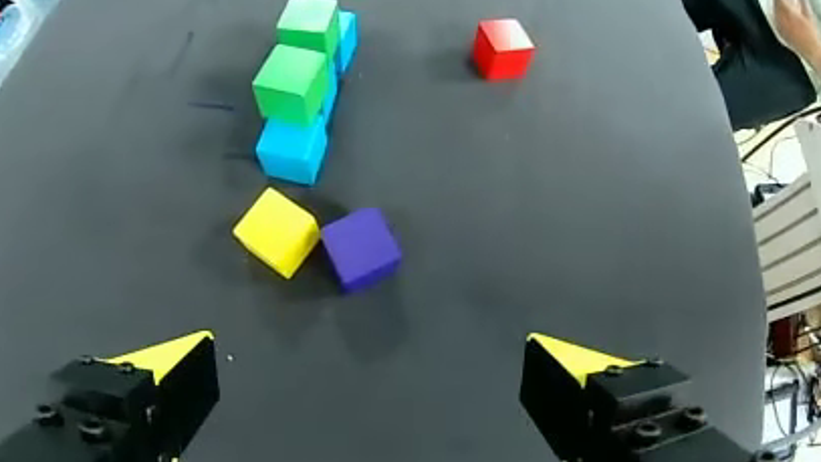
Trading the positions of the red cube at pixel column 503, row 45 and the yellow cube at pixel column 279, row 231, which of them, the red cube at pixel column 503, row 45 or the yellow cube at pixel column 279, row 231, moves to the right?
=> the yellow cube
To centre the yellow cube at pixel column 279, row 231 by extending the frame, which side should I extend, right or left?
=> left
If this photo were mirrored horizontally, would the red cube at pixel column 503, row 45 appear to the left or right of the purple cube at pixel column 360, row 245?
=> left
